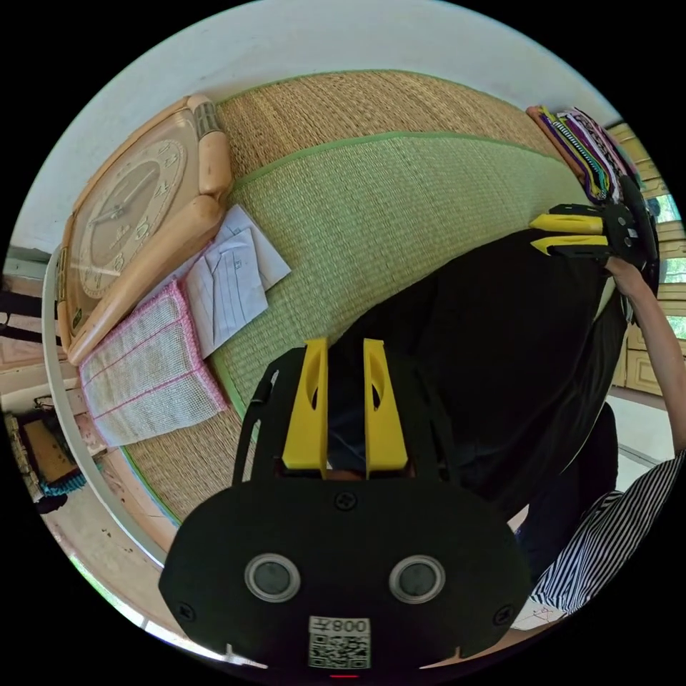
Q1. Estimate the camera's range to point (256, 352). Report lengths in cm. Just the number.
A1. 22.4

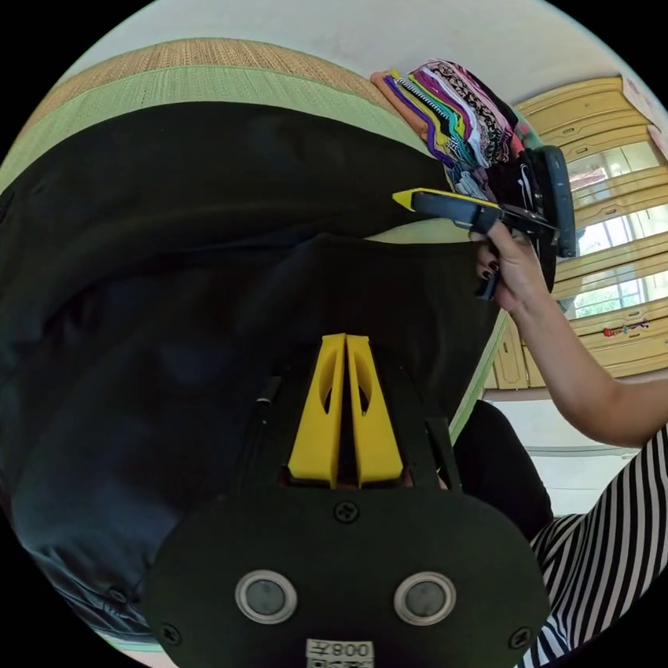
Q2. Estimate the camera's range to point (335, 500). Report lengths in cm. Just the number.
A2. 4.7

